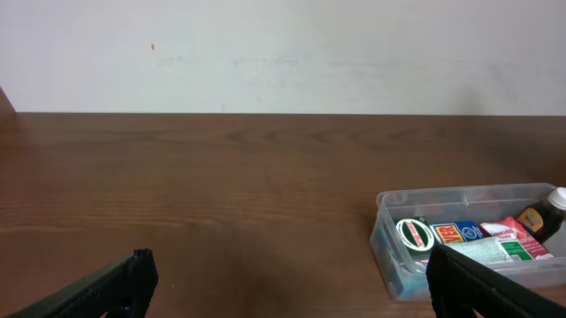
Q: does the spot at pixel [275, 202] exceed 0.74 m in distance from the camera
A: nope
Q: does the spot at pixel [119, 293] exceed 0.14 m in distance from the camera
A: nope
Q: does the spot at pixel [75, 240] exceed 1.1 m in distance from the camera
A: nope
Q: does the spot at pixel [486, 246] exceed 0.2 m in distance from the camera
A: yep
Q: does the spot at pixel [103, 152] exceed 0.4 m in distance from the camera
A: yep
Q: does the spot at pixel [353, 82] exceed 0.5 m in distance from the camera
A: yep
